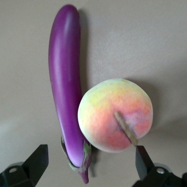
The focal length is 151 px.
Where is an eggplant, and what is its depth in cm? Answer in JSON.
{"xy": [65, 78], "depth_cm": 18.8}
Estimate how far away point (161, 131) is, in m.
0.194
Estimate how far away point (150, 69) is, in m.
0.188
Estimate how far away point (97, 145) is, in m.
0.159
